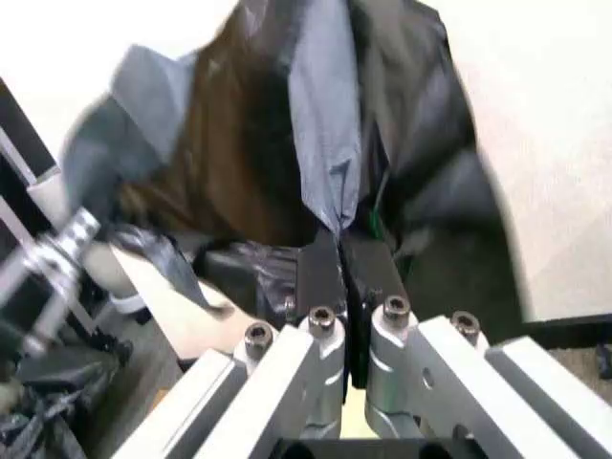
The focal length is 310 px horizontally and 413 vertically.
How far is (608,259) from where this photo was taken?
44.7cm

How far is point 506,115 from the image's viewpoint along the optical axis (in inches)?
15.87

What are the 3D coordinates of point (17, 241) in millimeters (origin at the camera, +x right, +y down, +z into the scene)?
(-881, 24, 951)

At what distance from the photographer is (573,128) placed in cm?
38.9

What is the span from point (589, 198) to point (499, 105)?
16.3 centimetres

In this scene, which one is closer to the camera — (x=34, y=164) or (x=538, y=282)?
(x=538, y=282)

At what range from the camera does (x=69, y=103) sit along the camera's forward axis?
0.582 meters

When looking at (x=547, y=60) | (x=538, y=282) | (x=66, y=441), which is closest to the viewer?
(x=547, y=60)

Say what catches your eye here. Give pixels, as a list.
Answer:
- garbage bag (330, 143)

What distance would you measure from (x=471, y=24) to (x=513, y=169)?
0.535 feet

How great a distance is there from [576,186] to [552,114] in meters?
0.091

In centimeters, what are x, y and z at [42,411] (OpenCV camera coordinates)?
(-62.4, 32.5, 73.8)

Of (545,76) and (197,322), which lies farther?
(197,322)

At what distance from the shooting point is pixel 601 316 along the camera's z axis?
490 millimetres

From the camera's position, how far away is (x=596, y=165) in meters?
0.400

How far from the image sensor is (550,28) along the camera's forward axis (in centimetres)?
35.3

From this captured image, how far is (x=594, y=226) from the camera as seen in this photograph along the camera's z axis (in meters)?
0.433

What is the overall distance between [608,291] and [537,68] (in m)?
0.298
